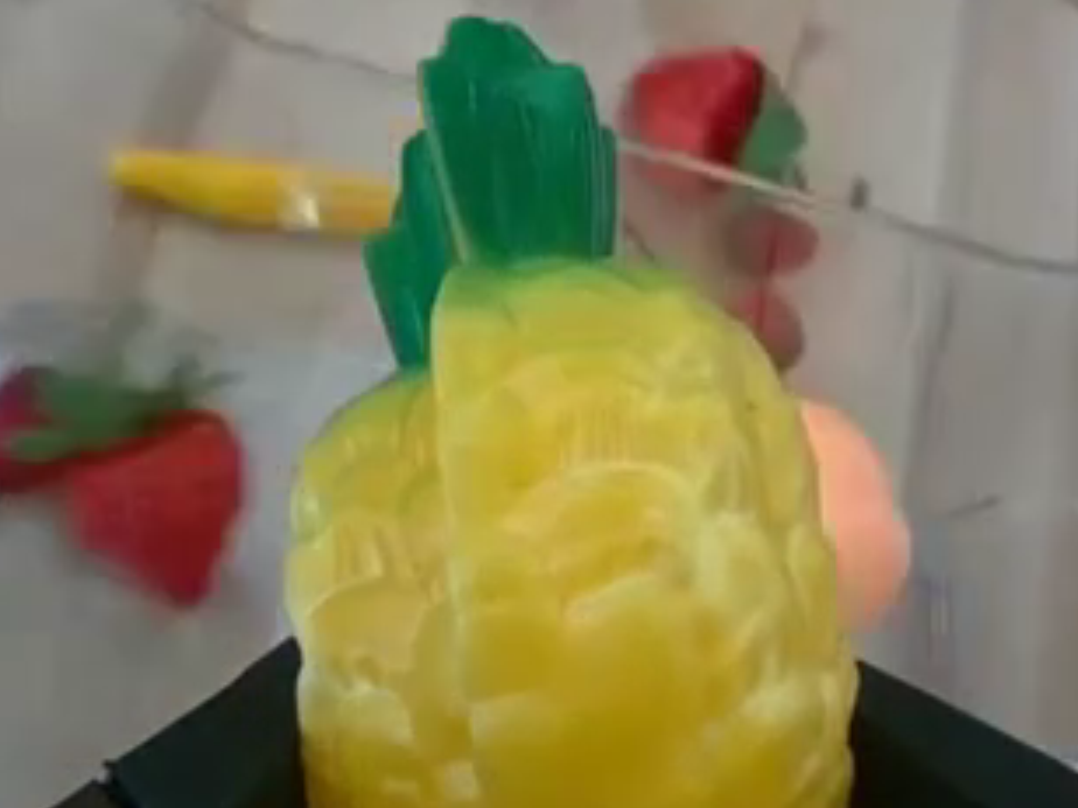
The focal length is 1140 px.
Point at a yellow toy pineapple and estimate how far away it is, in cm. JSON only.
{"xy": [579, 687], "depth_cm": 7.1}
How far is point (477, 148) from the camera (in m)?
0.09
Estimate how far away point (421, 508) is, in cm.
7.8
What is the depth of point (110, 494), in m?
0.20
